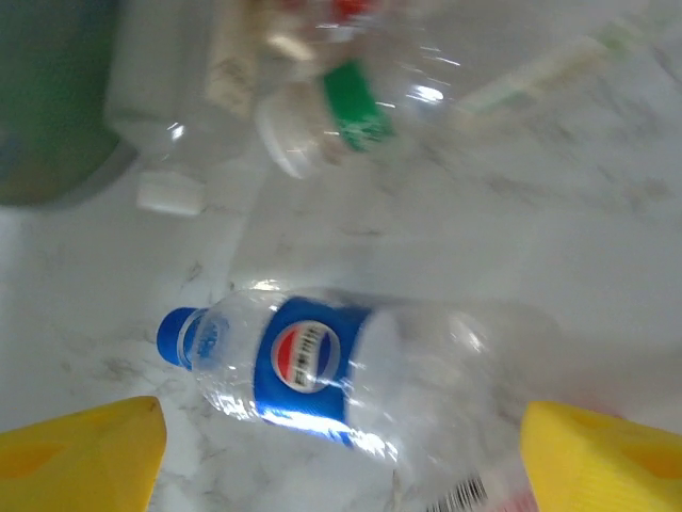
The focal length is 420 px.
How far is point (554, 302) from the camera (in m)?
0.181
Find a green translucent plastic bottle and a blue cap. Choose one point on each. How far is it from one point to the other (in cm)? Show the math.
Green translucent plastic bottle: pixel (55, 42), depth: about 18.4 cm
Blue cap: pixel (176, 333), depth: about 20.2 cm
Gap across the image: about 14.0 cm
Depth gap = 20.2 - 18.4 = 1.8 cm
Distance = sqrt(gap across the image^2 + depth gap^2) = sqrt(14.0^2 + 1.8^2) = 14.1 cm
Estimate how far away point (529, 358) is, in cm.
18.3
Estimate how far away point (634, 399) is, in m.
0.170
